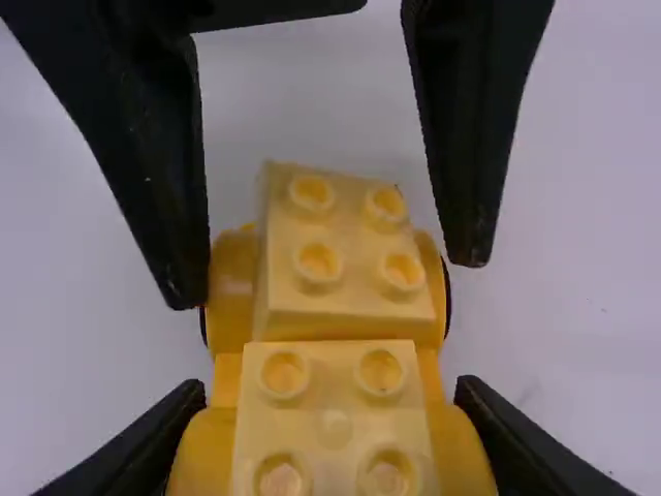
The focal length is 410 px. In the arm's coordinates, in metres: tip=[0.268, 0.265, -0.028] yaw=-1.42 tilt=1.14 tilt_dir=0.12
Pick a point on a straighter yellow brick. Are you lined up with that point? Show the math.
Straighter yellow brick: pixel (333, 414)
Going straight down, the gripper lands at: (334, 401)
Error right in the picture ≈ -0.002 m
Error up in the picture ≈ -0.012 m
Picture right, in the arm's axes = (cos(yaw), sin(yaw)) = (cos(-1.42), sin(-1.42)) = (0.150, -0.989)
Picture up, in the arm's axes = (-sin(yaw), cos(yaw)) = (0.989, 0.150)
Move = error right × picture right + error up × picture up = -0.002 × (0.150, -0.989) + (-0.012) × (0.989, 0.150) = (-0.012, 0.000) m
New position = tip + move = (0.268, 0.265) + (-0.012, 0.000) = (0.256, 0.265) m
Length of the move = √((-0.012)² + 0.000²) = 0.012 m
Lined up (within 0.02 m)? 0.012 < 0.02, so yes
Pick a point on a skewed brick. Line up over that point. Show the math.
Skewed brick: pixel (341, 249)
Going straight down, the gripper lands at: (334, 401)
Error right in the picture ≈ 0.000 m
Error up in the picture ≈ 0.017 m
Picture right, in the arm's axes = (cos(yaw), sin(yaw)) = (cos(-1.42), sin(-1.42)) = (0.150, -0.989)
Picture up, in the arm's axes = (-sin(yaw), cos(yaw)) = (0.989, 0.150)
Move = error right × picture right + error up × picture up = 0.000 × (0.150, -0.989) + 0.017 × (0.989, 0.150) = (0.017, 0.003) m
New position = tip + move = (0.268, 0.265) + (0.017, 0.003) = (0.285, 0.268) m
Length of the move = √(0.017² + 0.003²) = 0.017 m
Lined up before the move (within 0.02 m)? 0.017 < 0.02, so yes
